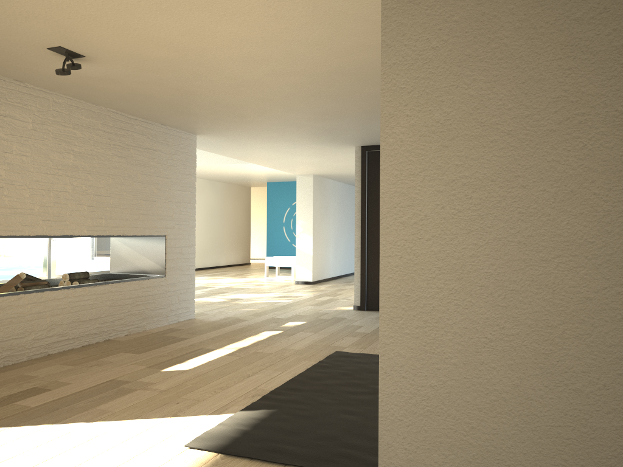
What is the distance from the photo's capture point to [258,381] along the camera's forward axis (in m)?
3.32

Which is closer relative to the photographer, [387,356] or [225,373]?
[387,356]

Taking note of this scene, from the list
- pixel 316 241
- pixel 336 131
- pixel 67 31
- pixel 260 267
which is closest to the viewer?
pixel 67 31

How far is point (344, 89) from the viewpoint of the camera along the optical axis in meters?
3.88

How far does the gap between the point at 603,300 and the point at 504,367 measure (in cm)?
25

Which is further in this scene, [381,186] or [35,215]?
[35,215]

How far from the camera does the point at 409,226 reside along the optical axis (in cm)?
129

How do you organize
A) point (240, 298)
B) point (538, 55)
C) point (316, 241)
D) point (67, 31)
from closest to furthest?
point (538, 55)
point (67, 31)
point (240, 298)
point (316, 241)

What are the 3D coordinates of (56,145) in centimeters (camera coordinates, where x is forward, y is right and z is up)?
(404, -191, 61)

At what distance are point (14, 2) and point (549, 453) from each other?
107 inches

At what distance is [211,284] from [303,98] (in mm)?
5829

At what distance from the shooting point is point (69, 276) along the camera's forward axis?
462 cm

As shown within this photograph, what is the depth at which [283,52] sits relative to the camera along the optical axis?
10.2ft

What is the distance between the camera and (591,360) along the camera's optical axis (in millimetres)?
1148

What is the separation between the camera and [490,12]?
4.04ft

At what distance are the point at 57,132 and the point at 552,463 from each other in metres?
3.96

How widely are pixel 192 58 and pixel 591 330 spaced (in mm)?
2740

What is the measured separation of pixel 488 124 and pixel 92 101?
384 cm

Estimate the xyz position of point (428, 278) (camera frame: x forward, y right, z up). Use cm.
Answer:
(128, 28, -12)

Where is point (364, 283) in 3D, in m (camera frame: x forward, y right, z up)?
(6.36, 0.62, -0.67)

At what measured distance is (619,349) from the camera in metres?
1.13

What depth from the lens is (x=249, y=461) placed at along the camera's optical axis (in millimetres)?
2164

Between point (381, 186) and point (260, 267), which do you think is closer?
point (381, 186)
